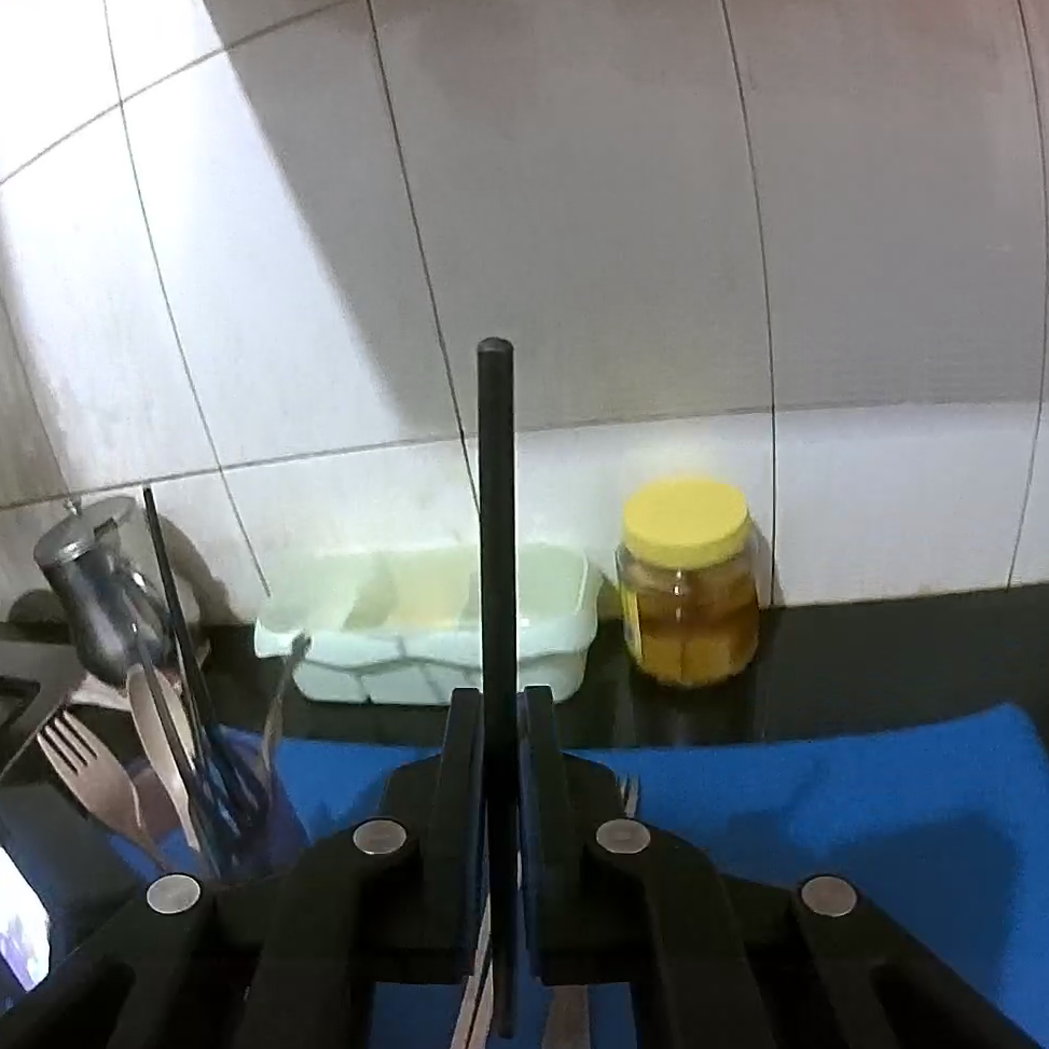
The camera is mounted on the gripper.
<question>If the robot exchanged the positions of the yellow-lidded jar and the steel kettle, would the steel kettle appear on the left or right of the yellow-lidded jar?</question>
<answer>Right.</answer>
<question>For a person standing opposite the camera and facing it, which side of the yellow-lidded jar is the steel kettle on from their point of view, right or left?</question>
<answer>Right.</answer>
